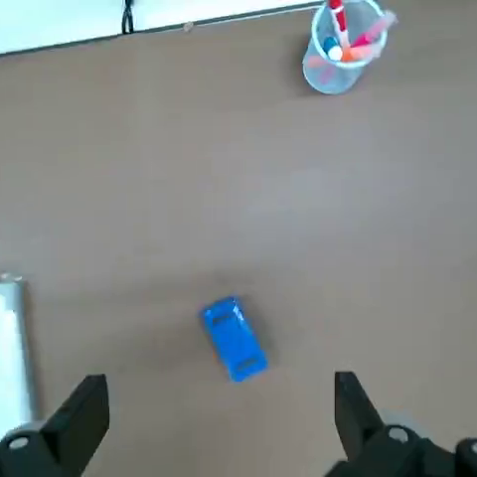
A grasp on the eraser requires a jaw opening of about 58 mm.
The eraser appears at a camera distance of 526 mm.
